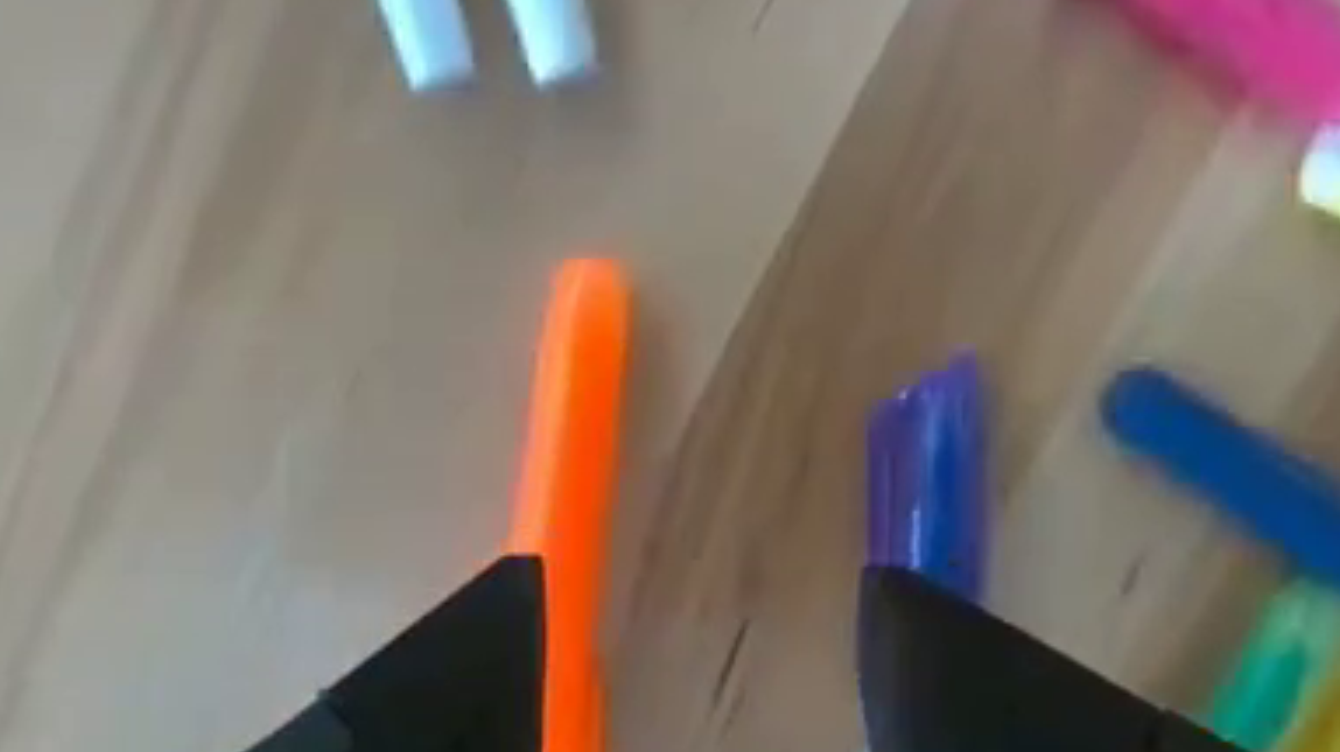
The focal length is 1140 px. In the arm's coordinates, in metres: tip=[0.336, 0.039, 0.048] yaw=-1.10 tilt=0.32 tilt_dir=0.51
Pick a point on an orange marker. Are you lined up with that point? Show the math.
Orange marker: at (568, 540)
Where the gripper would land: (700, 555)
Error right in the image ≈ -0.017 m
Error up in the image ≈ 0.003 m
Image right, in the arm's axes = (cos(yaw), sin(yaw)) = (cos(-1.10), sin(-1.10)) = (0.454, -0.891)
Image up, in the arm's axes = (-sin(yaw), cos(yaw)) = (0.891, 0.454)
Move = error right * image right + error up * image up = -0.017 * (0.454, -0.891) + 0.003 * (0.891, 0.454) = (-0.005, 0.017) m
Target = tip + move = (0.336, 0.039) + (-0.005, 0.017) = (0.331, 0.056) m
Length of the move = sqrt((-0.005)^2 + 0.017^2) = 0.018 m
Lined up (within 0.02 m)? 0.018 < 0.02, so yes
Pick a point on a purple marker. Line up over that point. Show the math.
Purple marker: at (925, 540)
Where the gripper would land: (700, 555)
Error right in the image ≈ 0.029 m
Error up in the image ≈ 0.003 m
Image right, in the arm's axes = (cos(yaw), sin(yaw)) = (cos(-1.10), sin(-1.10)) = (0.454, -0.891)
Image up, in the arm's axes = (-sin(yaw), cos(yaw)) = (0.891, 0.454)
Move = error right * image right + error up * image up = 0.029 * (0.454, -0.891) + 0.003 * (0.891, 0.454) = (0.016, -0.024) m
Target = tip + move = (0.336, 0.039) + (0.016, -0.024) = (0.352, 0.015) m
Length of the move = sqrt(0.016^2 + (-0.024)^2) = 0.029 m
Already lined up (within 0.02 m)? 0.029 >= 0.02, so no
